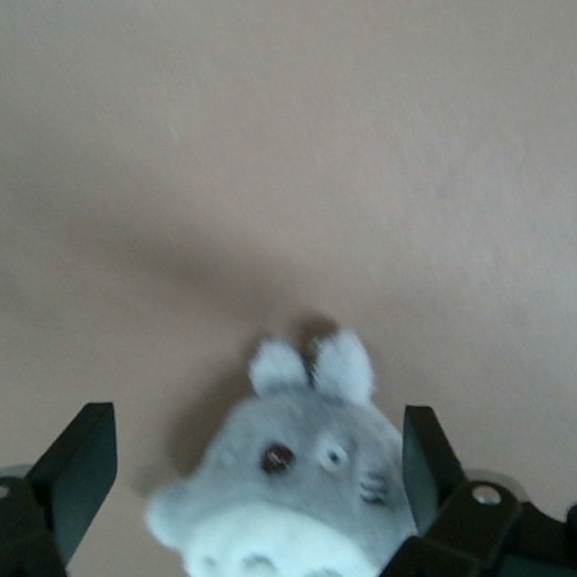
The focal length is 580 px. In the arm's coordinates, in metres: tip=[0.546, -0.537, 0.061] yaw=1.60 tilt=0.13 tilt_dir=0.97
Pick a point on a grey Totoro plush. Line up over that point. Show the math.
Grey Totoro plush: pixel (286, 488)
Where the gripper would land: (252, 370)
Error right in the picture ≈ 0.008 m
Error up in the picture ≈ -0.019 m
Picture right, in the arm's axes = (cos(yaw), sin(yaw)) = (cos(1.60), sin(1.60)) = (-0.029, 1.000)
Picture up, in the arm's axes = (-sin(yaw), cos(yaw)) = (-1.000, -0.029)
Move = error right × picture right + error up × picture up = 0.008 × (-0.029, 1.000) + (-0.019) × (-1.000, -0.029) = (0.019, 0.009) m
Target = tip + move = (0.546, -0.537) + (0.019, 0.009) = (0.565, -0.528) m
Length of the move = √(0.019² + 0.009²) = 0.021 m
Lined up before the move (within 0.02 m)? 0.021 ≥ 0.02, so no
